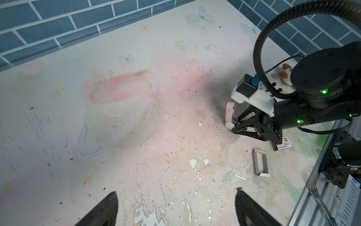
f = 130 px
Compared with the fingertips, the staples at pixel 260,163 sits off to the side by 23.1 cm to the right.
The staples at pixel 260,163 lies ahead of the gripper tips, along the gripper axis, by 19.6 cm.
